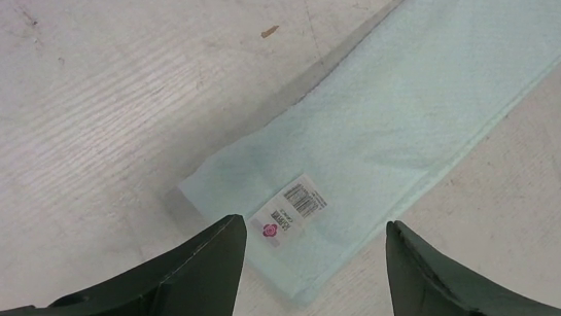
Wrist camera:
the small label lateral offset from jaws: 2.4 centimeters to the left
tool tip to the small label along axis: 6.9 centimeters
